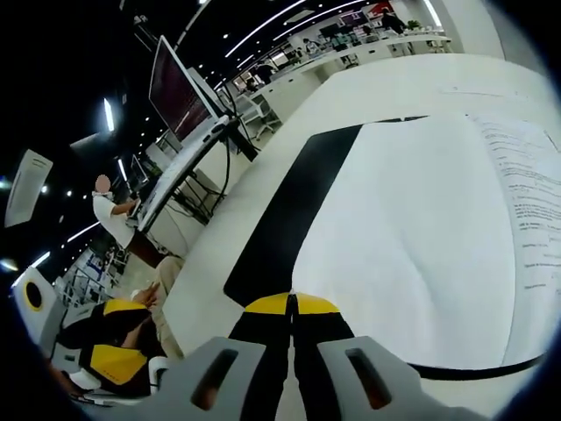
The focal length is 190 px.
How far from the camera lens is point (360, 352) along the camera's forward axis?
50 millimetres

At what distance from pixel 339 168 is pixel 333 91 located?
44.6cm

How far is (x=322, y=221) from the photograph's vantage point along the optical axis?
0.196 meters

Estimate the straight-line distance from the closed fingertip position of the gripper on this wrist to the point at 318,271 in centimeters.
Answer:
4.3

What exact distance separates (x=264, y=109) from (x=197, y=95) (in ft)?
9.431

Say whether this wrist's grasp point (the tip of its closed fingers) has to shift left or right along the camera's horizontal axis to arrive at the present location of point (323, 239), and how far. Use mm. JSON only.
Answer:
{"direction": "right", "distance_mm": 32}

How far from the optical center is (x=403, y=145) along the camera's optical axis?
0.622 ft

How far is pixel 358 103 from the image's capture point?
0.344 m

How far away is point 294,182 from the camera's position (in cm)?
27.6

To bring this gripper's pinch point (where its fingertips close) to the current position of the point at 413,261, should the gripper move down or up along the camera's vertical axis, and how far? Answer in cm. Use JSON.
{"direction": "up", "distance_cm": 2.6}

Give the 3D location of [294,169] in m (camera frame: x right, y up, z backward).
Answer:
(0.011, 0.073, -0.298)

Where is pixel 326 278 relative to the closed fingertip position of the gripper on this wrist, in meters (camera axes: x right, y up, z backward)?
(0.029, 0.006, -0.025)

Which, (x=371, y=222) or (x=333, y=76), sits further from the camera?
(x=333, y=76)

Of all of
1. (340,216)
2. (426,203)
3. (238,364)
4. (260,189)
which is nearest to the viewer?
(238,364)

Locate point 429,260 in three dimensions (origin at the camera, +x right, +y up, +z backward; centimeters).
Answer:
(10.4, -3.4, -10.4)

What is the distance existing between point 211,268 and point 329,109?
438mm

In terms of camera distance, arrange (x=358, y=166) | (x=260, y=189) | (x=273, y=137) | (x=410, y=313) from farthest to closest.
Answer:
(x=273, y=137), (x=260, y=189), (x=358, y=166), (x=410, y=313)

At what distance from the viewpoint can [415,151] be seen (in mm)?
172

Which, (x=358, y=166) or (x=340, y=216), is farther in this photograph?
(x=358, y=166)

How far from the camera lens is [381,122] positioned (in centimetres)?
25.0

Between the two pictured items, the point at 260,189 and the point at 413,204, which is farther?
the point at 260,189

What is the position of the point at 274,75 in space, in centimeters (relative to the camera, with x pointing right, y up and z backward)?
(-29.6, 310.1, -329.0)

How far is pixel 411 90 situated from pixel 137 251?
2270 millimetres

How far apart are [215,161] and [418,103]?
174.0 cm

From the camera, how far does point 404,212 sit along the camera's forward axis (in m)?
0.142

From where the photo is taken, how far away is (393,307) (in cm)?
10.2

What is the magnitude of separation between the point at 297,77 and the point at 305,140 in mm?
2241
